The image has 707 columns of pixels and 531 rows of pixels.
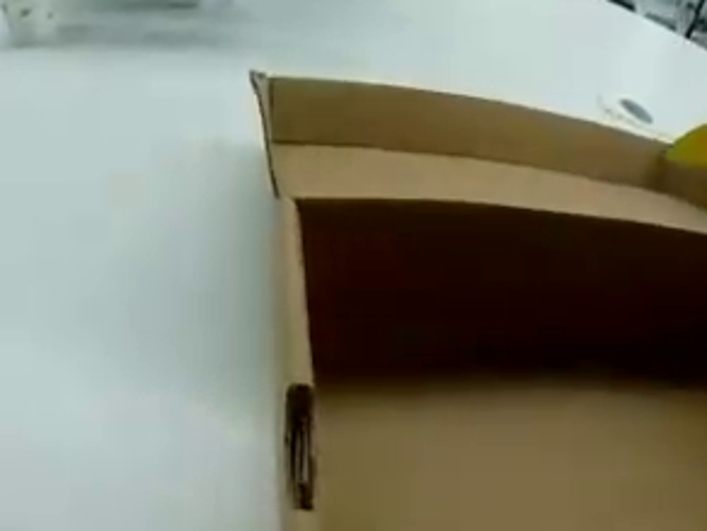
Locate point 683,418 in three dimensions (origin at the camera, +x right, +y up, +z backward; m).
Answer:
(0.172, -0.069, -0.214)

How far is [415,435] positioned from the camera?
0.625ft

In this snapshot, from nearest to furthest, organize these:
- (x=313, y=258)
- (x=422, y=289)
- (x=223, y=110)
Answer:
(x=313, y=258)
(x=422, y=289)
(x=223, y=110)

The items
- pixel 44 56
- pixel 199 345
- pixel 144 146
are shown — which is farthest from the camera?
pixel 44 56

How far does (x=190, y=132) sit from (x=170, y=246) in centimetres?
10.6

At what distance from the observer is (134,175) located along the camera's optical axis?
11.11 inches

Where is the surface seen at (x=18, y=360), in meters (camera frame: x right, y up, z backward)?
(-0.149, -0.038, -0.192)

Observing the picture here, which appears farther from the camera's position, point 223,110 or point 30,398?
point 223,110

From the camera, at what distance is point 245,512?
16.7 centimetres

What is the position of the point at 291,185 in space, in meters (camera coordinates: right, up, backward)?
(-0.029, 0.040, -0.249)

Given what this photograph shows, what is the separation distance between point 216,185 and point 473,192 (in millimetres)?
142

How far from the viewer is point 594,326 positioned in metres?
0.217

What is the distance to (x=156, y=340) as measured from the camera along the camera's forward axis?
21.0 centimetres

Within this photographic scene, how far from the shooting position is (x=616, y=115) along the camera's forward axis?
17.63 inches

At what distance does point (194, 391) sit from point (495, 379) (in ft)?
0.418

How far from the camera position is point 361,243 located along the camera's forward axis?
0.543 feet

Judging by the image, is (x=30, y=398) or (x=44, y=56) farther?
(x=44, y=56)

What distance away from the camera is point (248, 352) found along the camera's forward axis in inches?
8.39

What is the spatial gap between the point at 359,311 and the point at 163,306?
3.71 inches

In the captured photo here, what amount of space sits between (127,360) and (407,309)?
119mm

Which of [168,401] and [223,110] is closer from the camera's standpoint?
[168,401]

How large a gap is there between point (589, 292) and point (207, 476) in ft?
0.559

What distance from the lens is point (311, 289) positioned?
17.6 centimetres
